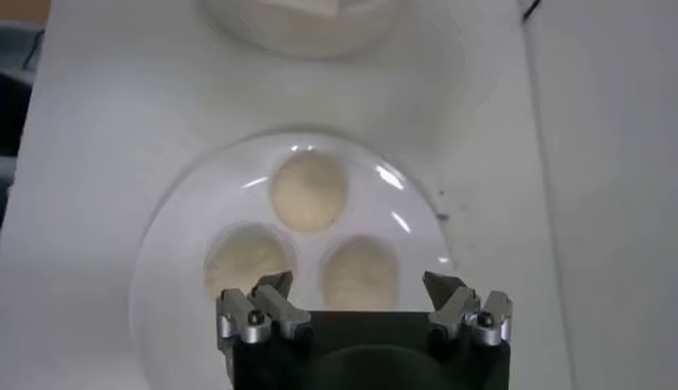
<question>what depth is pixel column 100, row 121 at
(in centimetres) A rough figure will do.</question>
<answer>34cm</answer>
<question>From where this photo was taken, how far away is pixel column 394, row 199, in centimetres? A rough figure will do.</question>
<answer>36cm</answer>
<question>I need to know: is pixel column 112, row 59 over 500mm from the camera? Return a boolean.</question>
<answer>False</answer>
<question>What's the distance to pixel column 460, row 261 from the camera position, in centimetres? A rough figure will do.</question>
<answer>36cm</answer>
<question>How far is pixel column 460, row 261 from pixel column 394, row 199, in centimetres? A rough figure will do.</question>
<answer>9cm</answer>
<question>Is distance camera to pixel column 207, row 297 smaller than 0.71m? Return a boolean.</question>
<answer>True</answer>
